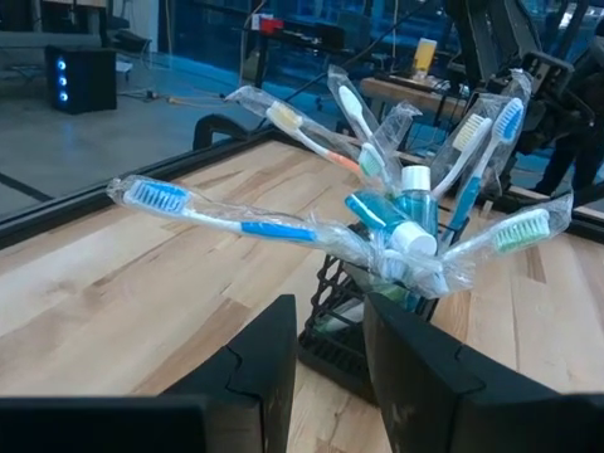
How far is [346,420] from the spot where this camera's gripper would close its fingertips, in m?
0.200

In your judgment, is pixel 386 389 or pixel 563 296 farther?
pixel 563 296

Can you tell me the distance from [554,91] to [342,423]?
1.410 feet

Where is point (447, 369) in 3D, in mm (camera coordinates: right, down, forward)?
(23, 23, 64)

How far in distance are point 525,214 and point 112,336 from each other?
290 millimetres

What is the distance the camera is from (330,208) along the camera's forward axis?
1.886ft

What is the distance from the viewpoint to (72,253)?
0.377 m

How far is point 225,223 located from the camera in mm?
233

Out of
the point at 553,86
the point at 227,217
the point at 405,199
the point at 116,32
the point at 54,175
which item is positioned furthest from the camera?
the point at 116,32

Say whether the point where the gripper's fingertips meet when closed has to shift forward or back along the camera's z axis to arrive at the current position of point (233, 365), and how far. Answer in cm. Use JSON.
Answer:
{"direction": "back", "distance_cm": 4.5}

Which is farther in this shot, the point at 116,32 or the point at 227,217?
the point at 116,32

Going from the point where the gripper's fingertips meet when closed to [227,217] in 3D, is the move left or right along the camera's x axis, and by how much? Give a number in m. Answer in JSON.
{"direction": "left", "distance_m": 0.051}

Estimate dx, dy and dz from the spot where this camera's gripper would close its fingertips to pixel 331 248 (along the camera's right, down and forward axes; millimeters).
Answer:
(7, -8, 114)

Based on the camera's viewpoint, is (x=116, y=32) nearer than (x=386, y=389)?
No

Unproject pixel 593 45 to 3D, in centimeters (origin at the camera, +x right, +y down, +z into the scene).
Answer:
(35.3, -21.9, 49.5)

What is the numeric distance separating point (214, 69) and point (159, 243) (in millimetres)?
5100

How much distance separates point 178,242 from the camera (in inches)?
16.77

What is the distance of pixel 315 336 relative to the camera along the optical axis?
304 mm

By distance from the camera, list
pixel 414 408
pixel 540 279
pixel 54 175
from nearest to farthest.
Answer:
pixel 414 408 < pixel 540 279 < pixel 54 175

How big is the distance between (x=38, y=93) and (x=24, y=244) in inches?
164.07

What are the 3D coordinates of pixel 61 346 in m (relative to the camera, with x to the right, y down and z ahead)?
(-0.170, 0.085, 0.282)

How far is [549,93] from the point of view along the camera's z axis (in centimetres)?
46.9

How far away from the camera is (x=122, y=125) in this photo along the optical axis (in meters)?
3.400

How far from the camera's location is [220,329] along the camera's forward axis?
32.7 cm

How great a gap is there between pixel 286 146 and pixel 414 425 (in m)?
0.743

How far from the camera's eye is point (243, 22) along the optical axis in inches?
186.59

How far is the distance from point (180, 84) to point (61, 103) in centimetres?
157.8
